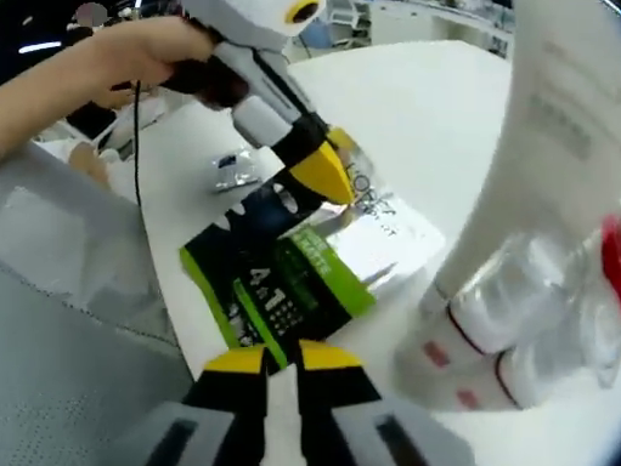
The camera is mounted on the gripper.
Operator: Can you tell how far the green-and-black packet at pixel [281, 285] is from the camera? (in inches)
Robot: It's roughly 6.3 in from the lens.
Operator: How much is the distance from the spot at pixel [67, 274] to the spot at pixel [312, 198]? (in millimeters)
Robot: Around 212 mm.
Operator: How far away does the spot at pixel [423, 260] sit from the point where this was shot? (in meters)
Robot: Roughly 0.158 m from the viewpoint.
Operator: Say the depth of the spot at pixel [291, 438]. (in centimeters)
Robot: The spot at pixel [291, 438] sits about 11.4 cm away.
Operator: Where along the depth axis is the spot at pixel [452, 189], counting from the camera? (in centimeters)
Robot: 21.3 cm, roughly.
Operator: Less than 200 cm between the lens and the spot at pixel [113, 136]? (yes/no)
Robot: Yes.
